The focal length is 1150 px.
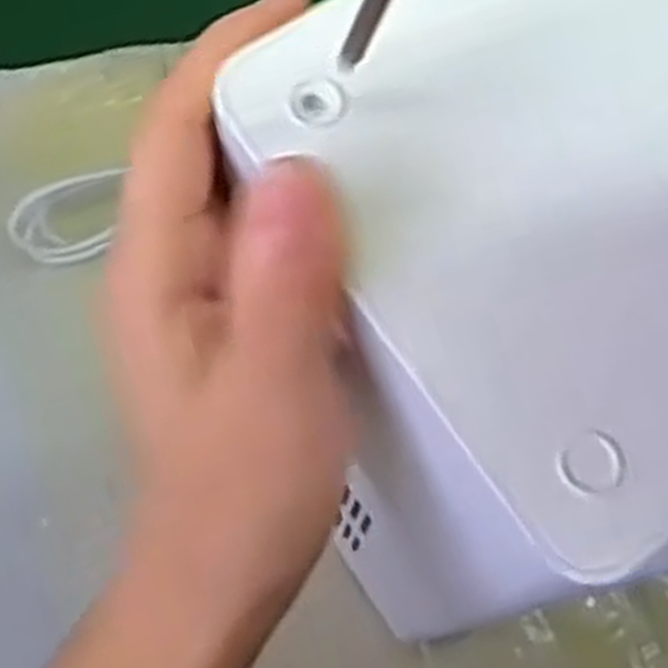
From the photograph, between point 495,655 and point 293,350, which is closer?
point 293,350

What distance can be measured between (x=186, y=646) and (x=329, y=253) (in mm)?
105

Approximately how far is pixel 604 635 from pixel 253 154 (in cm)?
39.7

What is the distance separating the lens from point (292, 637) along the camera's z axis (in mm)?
557

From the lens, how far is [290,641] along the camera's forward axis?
55.6cm

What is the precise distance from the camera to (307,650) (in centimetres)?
55.7

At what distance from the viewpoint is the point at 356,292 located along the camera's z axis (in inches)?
9.16

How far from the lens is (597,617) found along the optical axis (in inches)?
22.36

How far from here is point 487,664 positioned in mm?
563

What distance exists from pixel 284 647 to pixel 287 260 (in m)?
0.362

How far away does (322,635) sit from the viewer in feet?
1.832

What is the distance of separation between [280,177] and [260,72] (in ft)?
0.108

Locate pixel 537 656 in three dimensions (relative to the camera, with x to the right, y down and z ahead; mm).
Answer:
(96, 150, 562)

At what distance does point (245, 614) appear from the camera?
0.274 m

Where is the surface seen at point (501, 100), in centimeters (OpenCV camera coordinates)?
(3.6, -5.0, 24.1)

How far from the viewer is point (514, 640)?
56.4 cm

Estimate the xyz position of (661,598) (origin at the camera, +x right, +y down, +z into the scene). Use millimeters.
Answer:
(158, 126, 572)

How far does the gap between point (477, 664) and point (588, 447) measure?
0.363 meters
